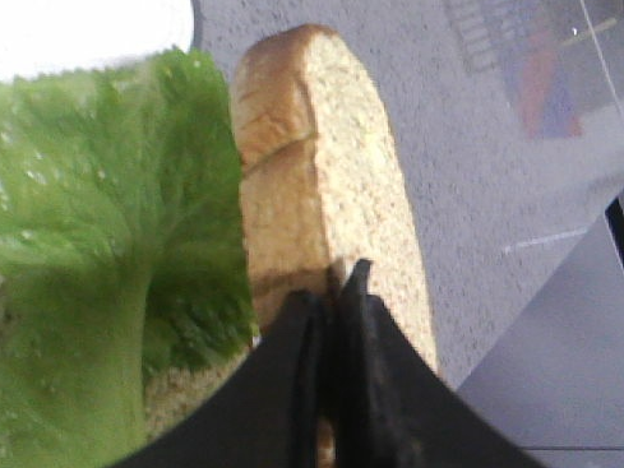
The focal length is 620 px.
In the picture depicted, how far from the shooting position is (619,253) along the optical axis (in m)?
0.86

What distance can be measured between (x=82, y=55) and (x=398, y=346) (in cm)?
17.8

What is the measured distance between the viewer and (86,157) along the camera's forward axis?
0.19 m

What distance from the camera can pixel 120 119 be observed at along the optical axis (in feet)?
0.65

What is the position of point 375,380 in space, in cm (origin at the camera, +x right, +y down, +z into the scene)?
(0.9, 2.0, 8.8)

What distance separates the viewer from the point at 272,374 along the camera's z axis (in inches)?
3.56

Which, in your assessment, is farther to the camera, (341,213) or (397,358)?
(341,213)

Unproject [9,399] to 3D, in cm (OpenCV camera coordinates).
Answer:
(-7.7, 4.2, 16.7)

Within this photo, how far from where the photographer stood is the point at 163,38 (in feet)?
0.83

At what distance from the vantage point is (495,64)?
0.52 m

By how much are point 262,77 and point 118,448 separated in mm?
105

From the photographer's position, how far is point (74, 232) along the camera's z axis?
180 mm

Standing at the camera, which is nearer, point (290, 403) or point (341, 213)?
point (290, 403)

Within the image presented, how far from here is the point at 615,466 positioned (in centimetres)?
101.1

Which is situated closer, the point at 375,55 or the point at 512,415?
the point at 375,55

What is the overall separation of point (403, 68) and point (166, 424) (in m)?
0.28

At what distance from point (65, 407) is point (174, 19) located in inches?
6.37

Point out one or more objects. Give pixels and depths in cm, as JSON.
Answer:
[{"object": "lettuce", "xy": [84, 262], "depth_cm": 17.9}]
